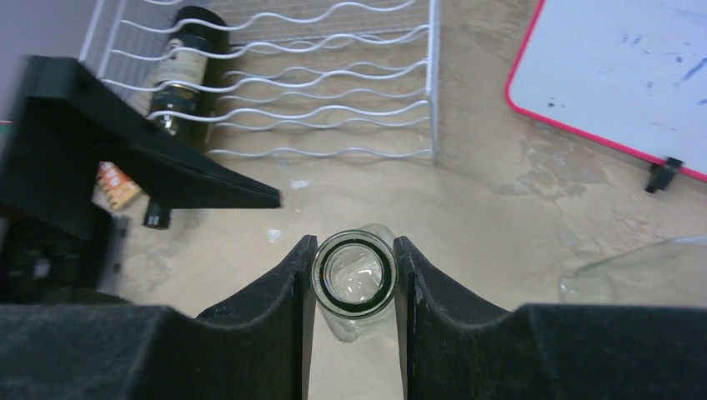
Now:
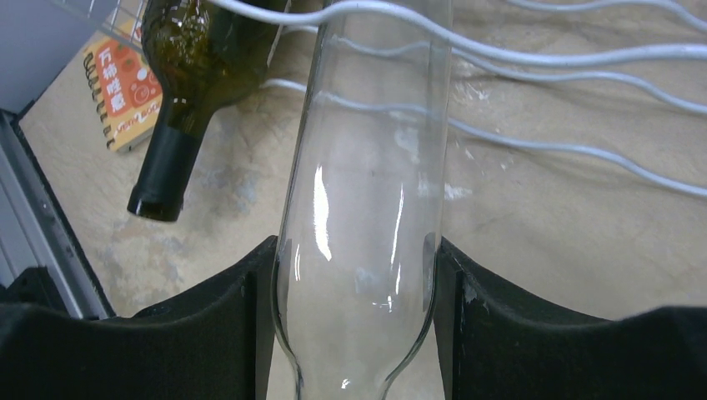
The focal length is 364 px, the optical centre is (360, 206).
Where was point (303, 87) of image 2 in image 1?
[225, 152]
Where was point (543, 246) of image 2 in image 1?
[347, 195]
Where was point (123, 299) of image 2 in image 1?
[132, 293]
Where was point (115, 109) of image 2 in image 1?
[114, 185]
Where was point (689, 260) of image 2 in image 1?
[402, 184]
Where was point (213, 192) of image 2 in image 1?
[182, 216]
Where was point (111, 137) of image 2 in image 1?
[113, 201]
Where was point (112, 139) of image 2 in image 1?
[114, 202]
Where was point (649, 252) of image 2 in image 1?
[388, 186]
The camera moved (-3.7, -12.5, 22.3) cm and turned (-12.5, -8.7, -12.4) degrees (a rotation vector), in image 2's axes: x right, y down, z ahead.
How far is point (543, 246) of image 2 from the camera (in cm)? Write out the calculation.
Same point in image 1: (347, 195)
Lens distortion: small
Without the rotation = (347, 195) rotated by (12.5, 8.7, 12.4) degrees = (414, 117)
Shift in x = 414 − 543 = -129 px
Pixels from centre = 414 − 360 = 54 px
Depth = (focal length × move right − pixels from centre × move ahead) ÷ shift = (364 × (-3.7) − 54 × 22.3) ÷ (-129) = (-1346.8 − 1204.2) ÷ (-129) = -2551 ÷ (-129) = 19.8 cm
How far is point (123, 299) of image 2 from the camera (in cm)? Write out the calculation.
Same point in image 1: (132, 293)
Lens distortion: small
Without the rotation = (132, 293) rotated by (12.5, 8.7, 12.4) degrees = (201, 169)
Shift in y = 169 − 299 = -130 px
Pixels from centre = 169 − 206 = -37 px
Depth = (focal length × move down − pixels from centre × move ahead) ÷ shift = (364 × (-12.5) − (-37) × 22.3) ÷ (-130) = (-4550 − (-825.1)) ÷ (-130) = -3724.9 ÷ (-130) = 28.7 cm
